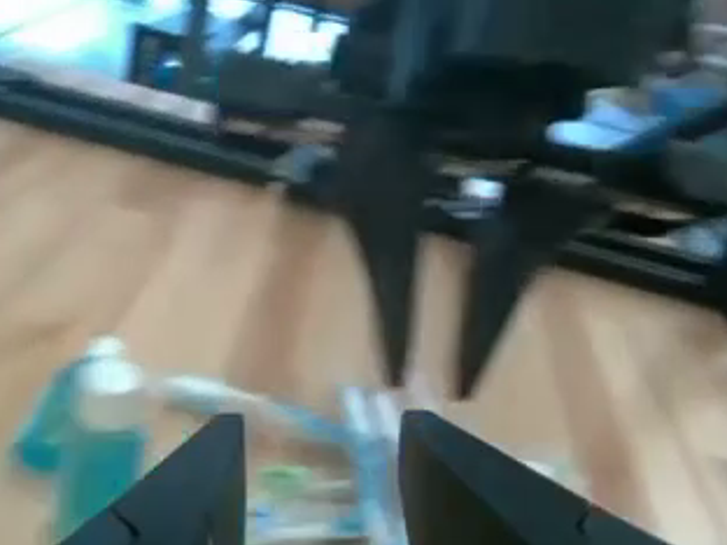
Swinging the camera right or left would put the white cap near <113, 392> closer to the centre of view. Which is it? left
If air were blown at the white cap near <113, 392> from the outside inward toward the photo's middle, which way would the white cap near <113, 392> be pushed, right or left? right
